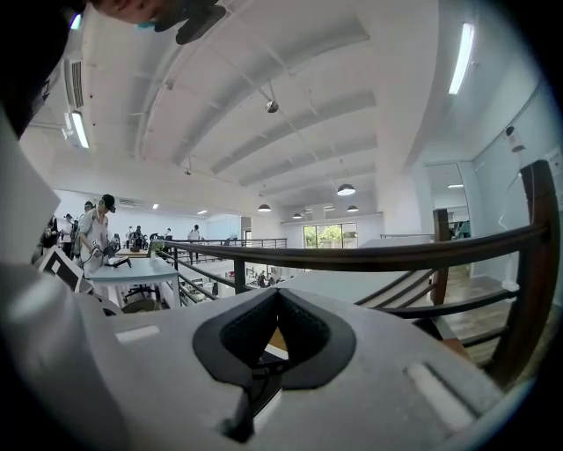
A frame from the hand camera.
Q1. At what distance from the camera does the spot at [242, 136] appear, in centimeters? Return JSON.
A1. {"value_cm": 317.5}

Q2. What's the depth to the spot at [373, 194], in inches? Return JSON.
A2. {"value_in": 199.9}

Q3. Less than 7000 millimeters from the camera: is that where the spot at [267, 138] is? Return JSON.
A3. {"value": true}

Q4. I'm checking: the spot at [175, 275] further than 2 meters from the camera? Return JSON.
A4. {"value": false}

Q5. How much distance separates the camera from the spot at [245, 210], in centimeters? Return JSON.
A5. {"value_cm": 552.0}

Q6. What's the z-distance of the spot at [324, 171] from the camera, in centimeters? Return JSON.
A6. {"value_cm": 466.3}

